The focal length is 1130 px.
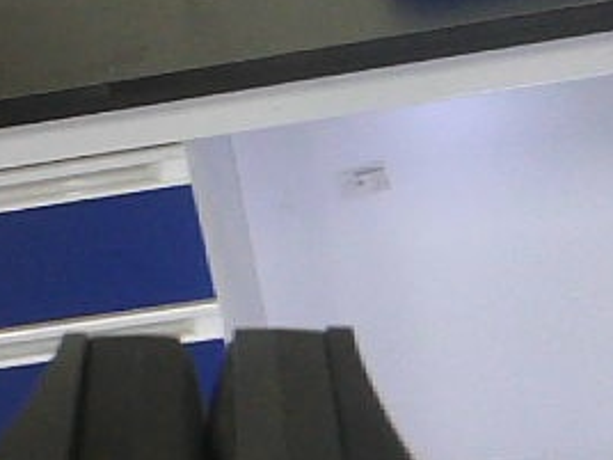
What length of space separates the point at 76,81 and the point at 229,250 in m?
0.275

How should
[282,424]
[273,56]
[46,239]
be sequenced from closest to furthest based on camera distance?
1. [282,424]
2. [273,56]
3. [46,239]

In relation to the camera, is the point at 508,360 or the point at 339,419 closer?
the point at 339,419

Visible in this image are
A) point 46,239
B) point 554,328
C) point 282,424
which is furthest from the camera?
point 554,328

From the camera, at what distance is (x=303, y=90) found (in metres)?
0.865

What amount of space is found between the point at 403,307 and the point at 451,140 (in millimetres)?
219

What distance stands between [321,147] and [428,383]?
33.7cm

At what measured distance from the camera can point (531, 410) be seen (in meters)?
1.439

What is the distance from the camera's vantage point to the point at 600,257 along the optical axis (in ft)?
4.423

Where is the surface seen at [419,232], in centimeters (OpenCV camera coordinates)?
(12.9, 0.2, 133.1)

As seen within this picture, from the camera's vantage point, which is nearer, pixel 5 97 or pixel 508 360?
pixel 5 97

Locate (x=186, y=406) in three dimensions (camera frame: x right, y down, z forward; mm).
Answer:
(-11, 16, 104)

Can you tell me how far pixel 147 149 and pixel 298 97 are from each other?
5.18 inches

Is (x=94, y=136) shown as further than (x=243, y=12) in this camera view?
No

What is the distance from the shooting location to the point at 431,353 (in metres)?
1.403

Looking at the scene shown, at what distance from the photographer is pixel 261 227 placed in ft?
4.348

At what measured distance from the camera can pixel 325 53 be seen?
0.848m

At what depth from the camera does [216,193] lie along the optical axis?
3.420 ft

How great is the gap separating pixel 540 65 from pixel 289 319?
1.977 ft

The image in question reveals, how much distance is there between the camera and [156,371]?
0.358ft

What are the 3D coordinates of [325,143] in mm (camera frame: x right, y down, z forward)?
(22, -98, 1281)

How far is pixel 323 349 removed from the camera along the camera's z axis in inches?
4.26

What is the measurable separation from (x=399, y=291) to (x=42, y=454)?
4.198ft
